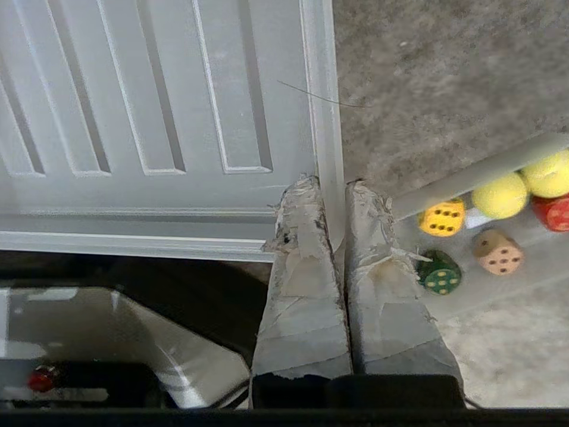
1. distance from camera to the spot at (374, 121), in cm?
Approx. 52.2 centimetres.
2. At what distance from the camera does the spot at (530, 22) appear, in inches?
Approx. 17.8 inches.
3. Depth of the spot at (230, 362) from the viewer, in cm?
Approx. 41.7 centimetres.
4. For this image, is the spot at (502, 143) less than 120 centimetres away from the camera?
Yes.
